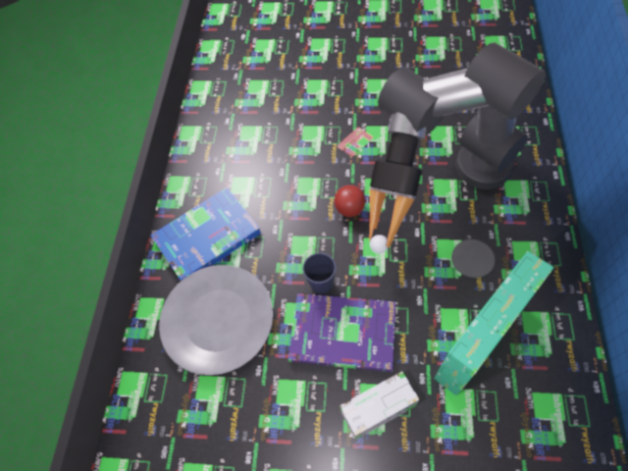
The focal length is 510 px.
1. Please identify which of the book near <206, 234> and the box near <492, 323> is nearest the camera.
The box
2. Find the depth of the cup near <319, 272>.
117.0 cm
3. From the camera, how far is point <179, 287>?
116.9 cm
